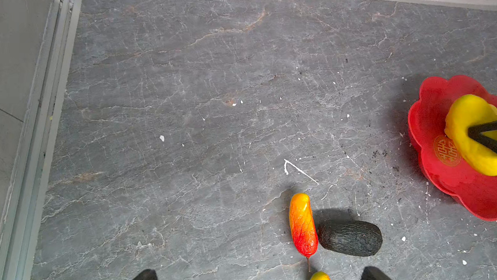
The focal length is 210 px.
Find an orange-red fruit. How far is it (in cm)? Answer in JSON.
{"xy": [305, 241], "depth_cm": 29.4}
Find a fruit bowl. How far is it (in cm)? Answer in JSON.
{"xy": [490, 195], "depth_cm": 36.7}
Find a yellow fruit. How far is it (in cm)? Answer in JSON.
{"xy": [471, 111], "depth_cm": 32.4}
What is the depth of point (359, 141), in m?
0.388
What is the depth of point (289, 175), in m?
0.351
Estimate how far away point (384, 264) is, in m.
0.333
